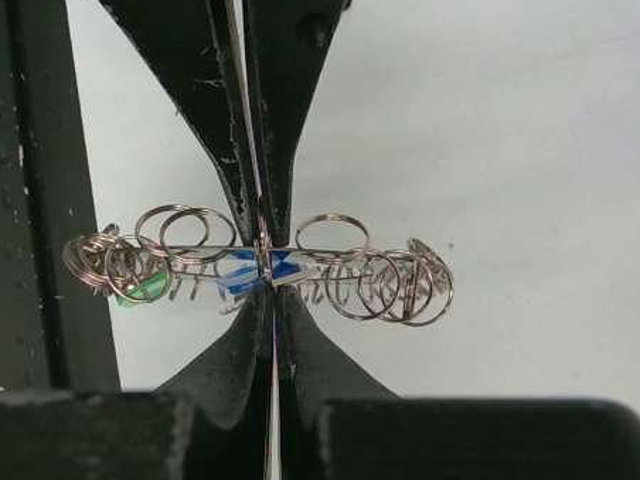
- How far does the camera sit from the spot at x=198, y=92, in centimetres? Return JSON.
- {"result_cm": 11.7}
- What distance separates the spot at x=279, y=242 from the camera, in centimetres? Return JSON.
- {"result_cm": 16.3}
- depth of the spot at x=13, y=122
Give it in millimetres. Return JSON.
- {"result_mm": 358}
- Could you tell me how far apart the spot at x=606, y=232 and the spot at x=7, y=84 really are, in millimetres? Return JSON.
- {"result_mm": 457}
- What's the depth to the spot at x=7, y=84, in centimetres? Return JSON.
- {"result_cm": 36.0}
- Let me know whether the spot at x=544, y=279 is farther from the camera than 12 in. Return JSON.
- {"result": true}
